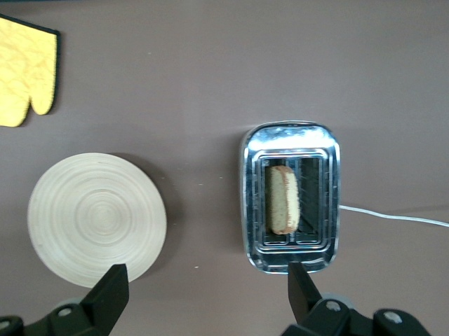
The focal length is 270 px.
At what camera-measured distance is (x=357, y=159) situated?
23.78 inches

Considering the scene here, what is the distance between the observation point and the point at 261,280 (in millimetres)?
635

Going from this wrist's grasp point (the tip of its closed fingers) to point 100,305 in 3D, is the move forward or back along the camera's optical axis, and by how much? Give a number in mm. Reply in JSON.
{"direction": "back", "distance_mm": 47}

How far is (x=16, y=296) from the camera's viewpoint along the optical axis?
648 millimetres

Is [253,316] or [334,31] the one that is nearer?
[334,31]

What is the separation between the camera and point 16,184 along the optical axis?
2.039 feet

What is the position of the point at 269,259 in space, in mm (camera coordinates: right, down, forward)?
(71, 148, 441)

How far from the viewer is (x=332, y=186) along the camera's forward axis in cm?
43.0

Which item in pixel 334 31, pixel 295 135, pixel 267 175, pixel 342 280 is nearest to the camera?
pixel 295 135

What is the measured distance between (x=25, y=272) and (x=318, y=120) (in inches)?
30.38

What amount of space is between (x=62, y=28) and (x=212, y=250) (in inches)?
23.42

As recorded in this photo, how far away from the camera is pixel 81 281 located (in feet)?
1.991

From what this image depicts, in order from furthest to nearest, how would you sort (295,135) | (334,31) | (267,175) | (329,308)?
(334,31)
(267,175)
(295,135)
(329,308)

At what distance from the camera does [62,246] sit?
0.604 metres

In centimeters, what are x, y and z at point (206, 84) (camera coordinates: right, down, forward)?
(-4.4, -18.6, 59.3)

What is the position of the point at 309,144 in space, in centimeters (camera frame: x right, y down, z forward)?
(12.9, -3.8, 42.0)

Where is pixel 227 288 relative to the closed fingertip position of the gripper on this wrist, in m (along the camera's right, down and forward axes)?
(0.013, 0.223, 0.474)

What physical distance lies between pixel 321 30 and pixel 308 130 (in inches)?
11.65

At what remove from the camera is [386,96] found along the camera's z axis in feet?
1.935

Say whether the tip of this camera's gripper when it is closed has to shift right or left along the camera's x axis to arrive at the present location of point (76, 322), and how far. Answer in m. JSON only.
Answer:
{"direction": "left", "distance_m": 0.044}

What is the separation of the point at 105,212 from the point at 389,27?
0.742 metres

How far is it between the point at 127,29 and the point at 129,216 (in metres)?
0.411

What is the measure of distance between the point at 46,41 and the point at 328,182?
640mm

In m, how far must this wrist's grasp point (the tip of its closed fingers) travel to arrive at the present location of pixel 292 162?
0.297

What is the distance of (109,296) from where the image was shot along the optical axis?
0.125 metres

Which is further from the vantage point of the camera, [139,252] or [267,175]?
[139,252]

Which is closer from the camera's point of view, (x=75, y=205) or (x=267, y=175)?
(x=267, y=175)
